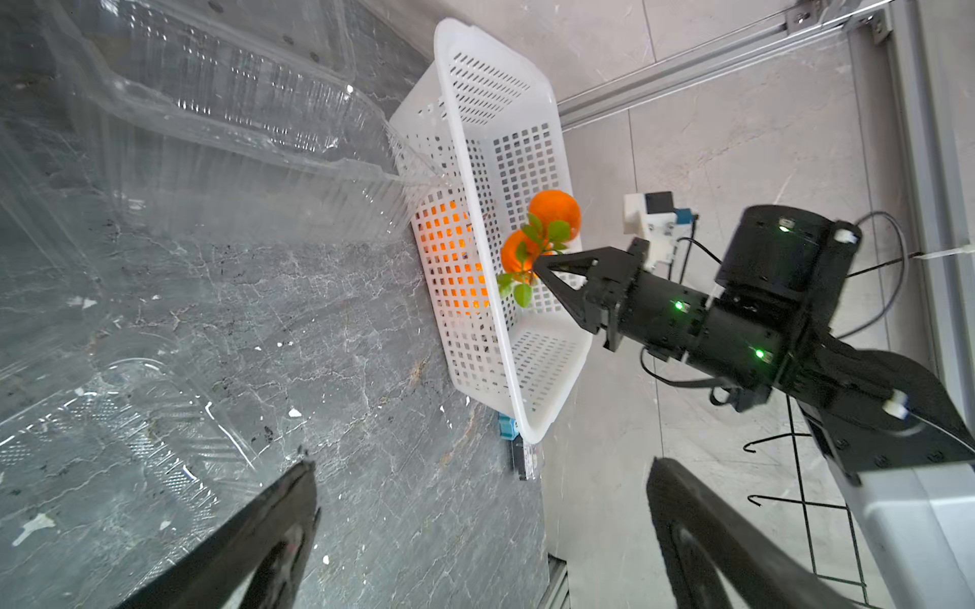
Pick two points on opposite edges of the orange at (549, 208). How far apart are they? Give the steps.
Physical size: about 5.4 cm
Edges: (531, 201), (581, 222)
Apparent size = sqrt((581 - 531)^2 + (222 - 201)^2) = 54 px
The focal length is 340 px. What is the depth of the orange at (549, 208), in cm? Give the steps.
Distance from the camera = focal length * physical size / apparent size = 340 * 5.4 / 54 = 34.0 cm
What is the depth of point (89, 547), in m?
0.16
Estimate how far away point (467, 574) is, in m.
0.38
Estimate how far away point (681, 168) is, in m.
0.50
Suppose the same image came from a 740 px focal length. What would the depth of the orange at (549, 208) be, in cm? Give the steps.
Distance from the camera = focal length * physical size / apparent size = 740 * 5.4 / 54 = 74.0 cm
